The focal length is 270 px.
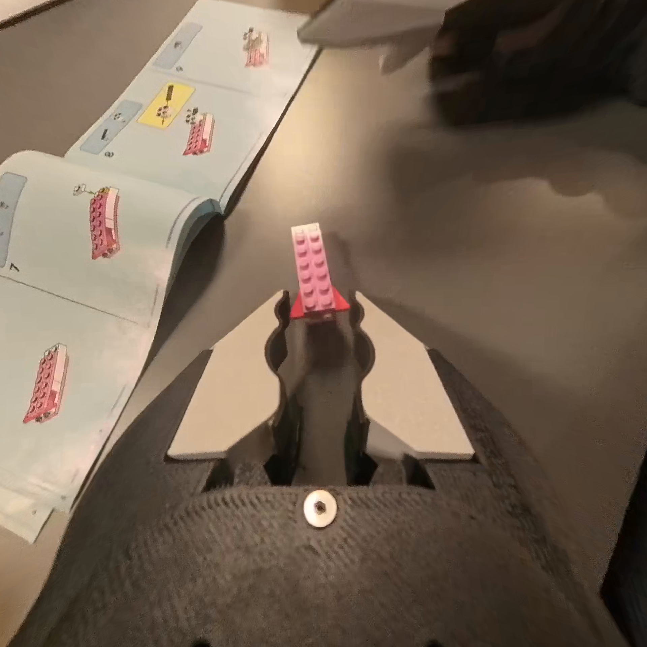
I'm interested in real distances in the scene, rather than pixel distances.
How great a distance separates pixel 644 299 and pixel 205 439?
0.222m

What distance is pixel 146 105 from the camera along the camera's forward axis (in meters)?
0.203

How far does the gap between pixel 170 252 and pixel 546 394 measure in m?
0.205

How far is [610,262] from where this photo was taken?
154 mm

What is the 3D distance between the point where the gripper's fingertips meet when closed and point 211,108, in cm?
17.2

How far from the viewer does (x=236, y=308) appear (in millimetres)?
156

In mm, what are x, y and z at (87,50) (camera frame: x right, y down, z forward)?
(-197, -227, 226)

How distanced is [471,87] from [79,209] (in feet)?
0.884

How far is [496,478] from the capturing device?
0.192 feet

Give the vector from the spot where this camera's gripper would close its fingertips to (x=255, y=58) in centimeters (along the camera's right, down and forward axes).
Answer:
(-5.3, -19.3, 6.1)

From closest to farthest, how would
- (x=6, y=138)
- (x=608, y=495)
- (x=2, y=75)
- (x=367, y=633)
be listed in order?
(x=367, y=633) → (x=608, y=495) → (x=6, y=138) → (x=2, y=75)

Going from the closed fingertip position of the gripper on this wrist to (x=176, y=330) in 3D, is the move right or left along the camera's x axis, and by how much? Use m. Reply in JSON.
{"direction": "left", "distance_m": 0.083}

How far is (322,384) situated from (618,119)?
264 millimetres

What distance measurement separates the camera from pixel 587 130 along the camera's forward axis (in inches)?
7.12

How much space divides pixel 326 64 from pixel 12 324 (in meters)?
0.277

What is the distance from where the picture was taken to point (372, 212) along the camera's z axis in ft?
0.560

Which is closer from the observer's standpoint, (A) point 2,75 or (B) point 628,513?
(B) point 628,513

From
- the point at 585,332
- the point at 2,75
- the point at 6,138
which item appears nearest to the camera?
the point at 585,332

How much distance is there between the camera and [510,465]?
0.061m

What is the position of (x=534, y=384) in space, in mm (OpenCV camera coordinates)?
(107, 31, 137)

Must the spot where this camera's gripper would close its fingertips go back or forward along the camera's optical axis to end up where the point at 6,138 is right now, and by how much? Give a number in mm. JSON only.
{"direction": "forward", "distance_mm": 48}

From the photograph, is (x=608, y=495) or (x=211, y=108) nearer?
(x=608, y=495)

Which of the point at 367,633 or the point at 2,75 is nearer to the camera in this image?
the point at 367,633

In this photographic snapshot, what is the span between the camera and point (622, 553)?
4.70 inches

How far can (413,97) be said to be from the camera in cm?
19.7

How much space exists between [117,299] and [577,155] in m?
0.296

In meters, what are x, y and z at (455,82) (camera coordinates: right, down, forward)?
(0.096, -0.176, 0.199)
